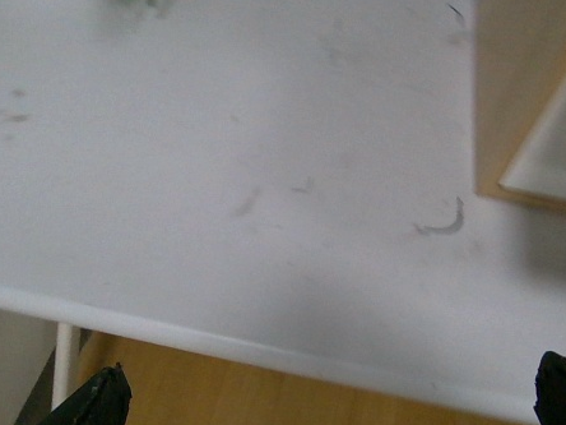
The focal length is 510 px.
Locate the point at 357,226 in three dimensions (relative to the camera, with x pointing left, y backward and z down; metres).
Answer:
(-0.053, -0.364, 0.010)

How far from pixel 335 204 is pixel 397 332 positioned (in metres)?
0.105

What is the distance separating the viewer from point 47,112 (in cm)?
40.6

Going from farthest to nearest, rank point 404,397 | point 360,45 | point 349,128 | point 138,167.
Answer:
point 360,45 → point 349,128 → point 138,167 → point 404,397

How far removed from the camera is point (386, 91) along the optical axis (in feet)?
1.498

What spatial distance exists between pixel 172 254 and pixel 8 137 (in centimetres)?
16.9

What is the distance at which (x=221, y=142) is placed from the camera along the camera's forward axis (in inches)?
15.86

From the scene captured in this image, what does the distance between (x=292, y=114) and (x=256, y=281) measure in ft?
0.533

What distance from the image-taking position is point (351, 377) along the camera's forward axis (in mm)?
299

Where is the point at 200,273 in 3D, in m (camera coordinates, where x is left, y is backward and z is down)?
(0.054, -0.329, 0.040)

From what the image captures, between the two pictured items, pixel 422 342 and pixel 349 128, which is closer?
pixel 422 342

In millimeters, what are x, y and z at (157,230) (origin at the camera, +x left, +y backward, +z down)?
(86, -347, 13)

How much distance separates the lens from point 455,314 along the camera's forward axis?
327mm

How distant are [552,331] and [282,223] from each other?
19.0 centimetres

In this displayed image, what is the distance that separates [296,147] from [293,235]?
0.085 m

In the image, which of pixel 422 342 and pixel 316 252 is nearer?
pixel 422 342

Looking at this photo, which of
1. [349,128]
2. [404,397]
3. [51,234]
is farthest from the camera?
[349,128]

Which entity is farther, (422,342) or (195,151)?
(195,151)

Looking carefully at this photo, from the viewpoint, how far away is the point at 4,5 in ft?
1.577

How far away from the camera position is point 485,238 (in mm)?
366

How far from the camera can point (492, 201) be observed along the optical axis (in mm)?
388

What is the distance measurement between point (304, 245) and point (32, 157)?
0.696 feet

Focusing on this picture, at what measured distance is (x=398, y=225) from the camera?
1.205 feet
